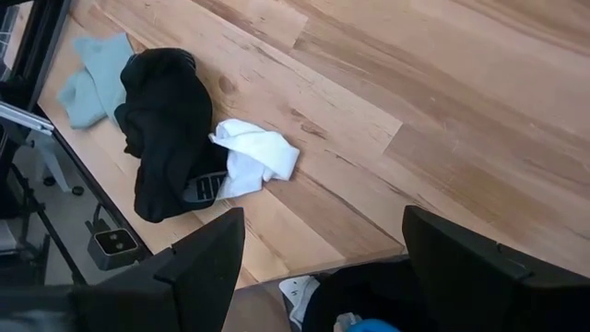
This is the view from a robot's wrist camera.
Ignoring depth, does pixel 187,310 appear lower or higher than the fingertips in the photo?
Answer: Lower
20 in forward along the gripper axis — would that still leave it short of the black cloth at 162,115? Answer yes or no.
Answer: No
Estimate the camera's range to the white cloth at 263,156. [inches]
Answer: ~12.1 in
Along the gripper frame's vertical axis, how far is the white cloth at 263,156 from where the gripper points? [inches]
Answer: Down: 1.7 in
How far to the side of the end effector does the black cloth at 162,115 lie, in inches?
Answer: Left: 6.7 in
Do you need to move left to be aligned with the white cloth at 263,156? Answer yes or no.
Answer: Yes
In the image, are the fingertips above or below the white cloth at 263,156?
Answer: Below
